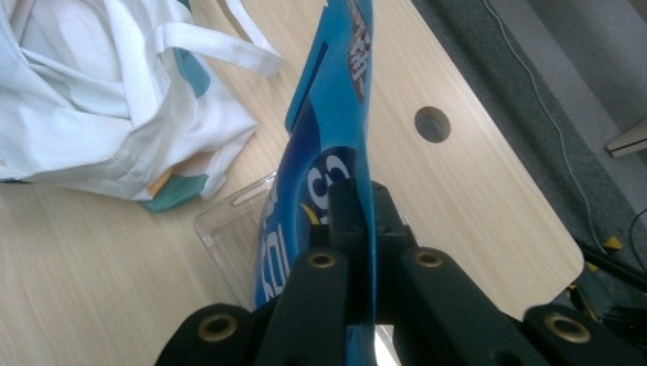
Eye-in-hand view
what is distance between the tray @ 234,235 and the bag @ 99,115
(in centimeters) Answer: 16.5 centimeters.
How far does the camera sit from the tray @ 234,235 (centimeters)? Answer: 32.5 centimeters.
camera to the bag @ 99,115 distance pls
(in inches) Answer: 11.9 inches.
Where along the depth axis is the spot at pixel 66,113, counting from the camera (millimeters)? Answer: 299 millimeters.
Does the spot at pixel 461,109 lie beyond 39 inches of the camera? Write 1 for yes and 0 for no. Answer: 0
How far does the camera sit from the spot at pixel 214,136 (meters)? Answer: 0.303 meters.
